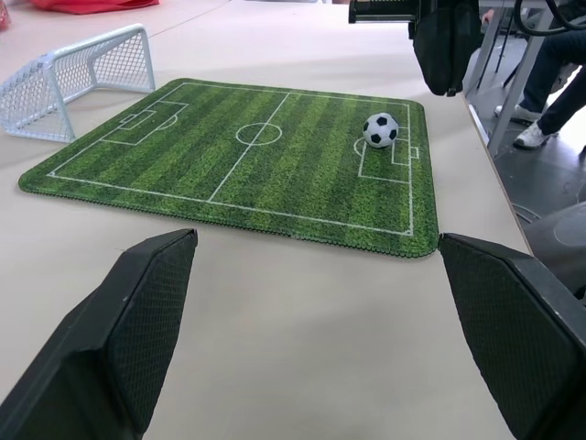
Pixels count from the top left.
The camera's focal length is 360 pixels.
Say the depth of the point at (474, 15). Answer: Roughly 0.199 m.
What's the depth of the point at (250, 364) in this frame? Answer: Roughly 0.125 m.
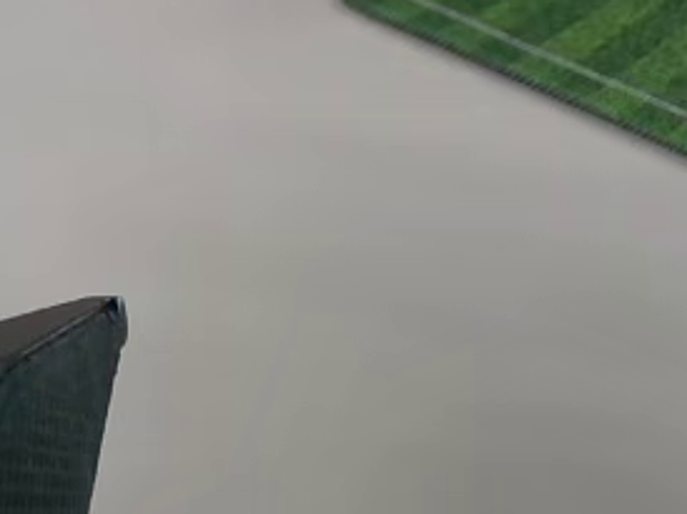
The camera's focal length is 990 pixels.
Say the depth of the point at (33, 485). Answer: Roughly 0.077 m.
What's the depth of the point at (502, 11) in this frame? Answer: Roughly 0.302 m.
